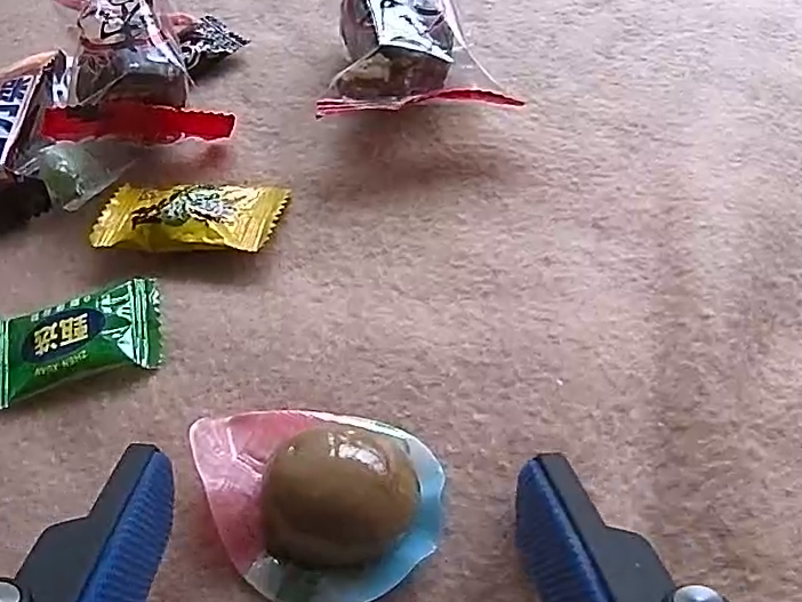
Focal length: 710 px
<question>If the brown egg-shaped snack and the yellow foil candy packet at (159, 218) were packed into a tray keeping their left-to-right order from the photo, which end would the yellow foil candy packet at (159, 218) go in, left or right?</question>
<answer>Left.</answer>
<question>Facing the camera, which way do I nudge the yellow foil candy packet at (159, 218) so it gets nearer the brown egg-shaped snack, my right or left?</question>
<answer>Left.</answer>
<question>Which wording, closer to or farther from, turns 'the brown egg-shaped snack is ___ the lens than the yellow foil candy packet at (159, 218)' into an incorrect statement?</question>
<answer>Farther from.</answer>
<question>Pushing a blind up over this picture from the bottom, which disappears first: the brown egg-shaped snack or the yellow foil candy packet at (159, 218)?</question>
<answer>The brown egg-shaped snack.</answer>
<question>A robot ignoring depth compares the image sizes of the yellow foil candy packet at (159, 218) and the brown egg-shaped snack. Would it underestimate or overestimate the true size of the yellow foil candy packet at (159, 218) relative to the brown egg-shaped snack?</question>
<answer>Underestimate.</answer>
